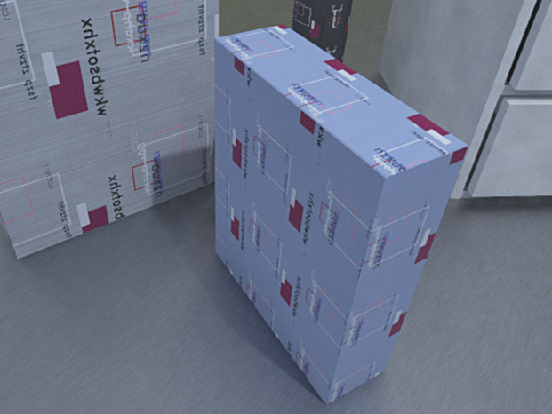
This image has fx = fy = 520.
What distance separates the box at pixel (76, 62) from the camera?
Roughly 39.5 cm

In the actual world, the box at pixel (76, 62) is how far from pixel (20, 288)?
Roughly 20.1 cm

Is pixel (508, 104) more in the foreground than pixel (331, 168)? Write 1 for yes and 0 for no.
0

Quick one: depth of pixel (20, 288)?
Roughly 44.5 cm

